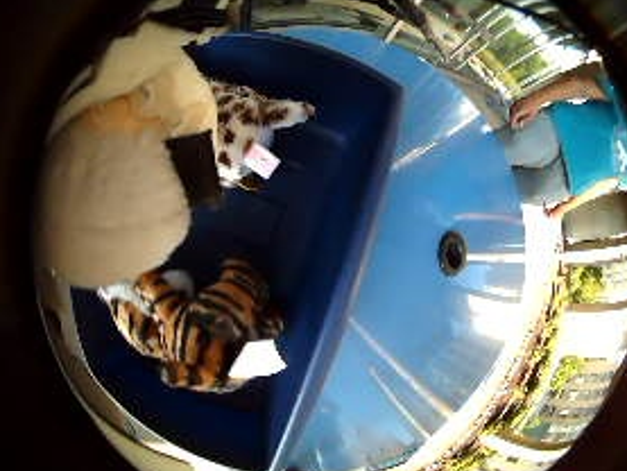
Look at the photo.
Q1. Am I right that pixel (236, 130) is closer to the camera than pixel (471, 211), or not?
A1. Yep.

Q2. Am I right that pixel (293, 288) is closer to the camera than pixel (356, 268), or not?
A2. Nope.

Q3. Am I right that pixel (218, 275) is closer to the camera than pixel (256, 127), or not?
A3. Nope.

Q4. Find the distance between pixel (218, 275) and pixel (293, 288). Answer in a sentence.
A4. The distance of pixel (218, 275) from pixel (293, 288) is about 77 mm.

